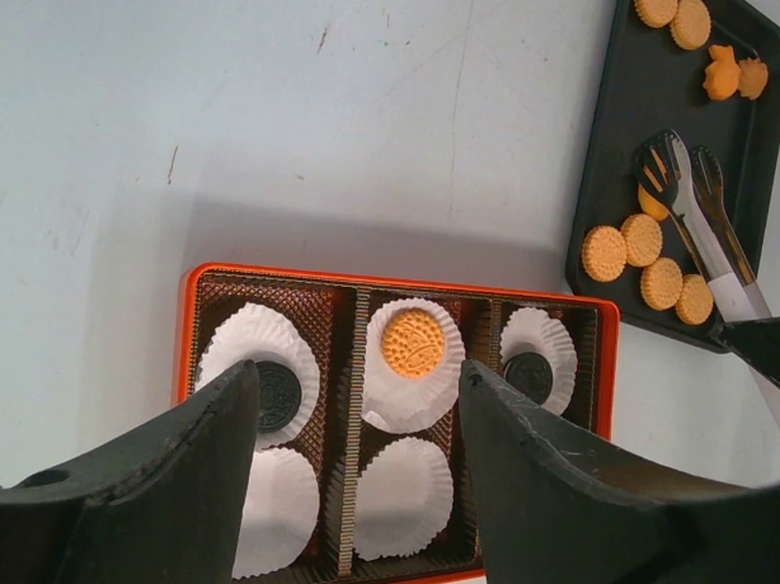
To line the gripper up with the far-row liner cups at <404, 480>, it needs to move 3.2 cm right.
Ignoring sideways offset, the far-row liner cups at <404, 480> are ahead of the fingertips along the gripper's pointing direction by 7.3 cm.
